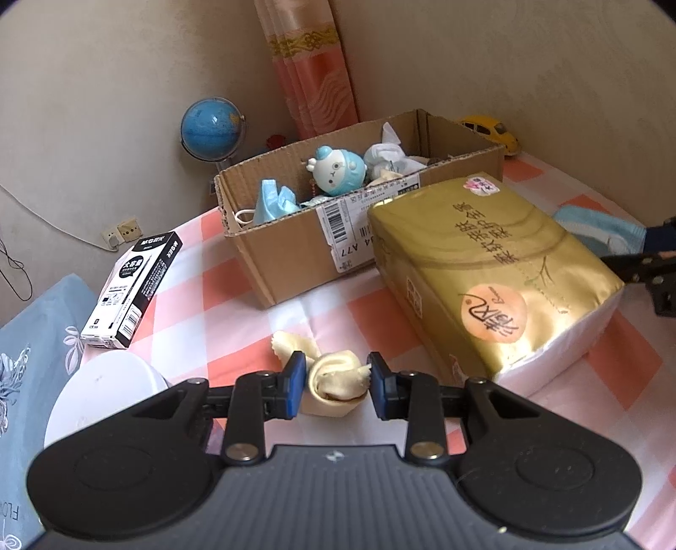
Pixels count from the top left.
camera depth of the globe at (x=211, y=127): 0.815 m.
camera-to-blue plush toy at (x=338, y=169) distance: 0.272 m.
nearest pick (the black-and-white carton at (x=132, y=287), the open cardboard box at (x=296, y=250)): The open cardboard box.
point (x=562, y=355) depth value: 0.117 m.
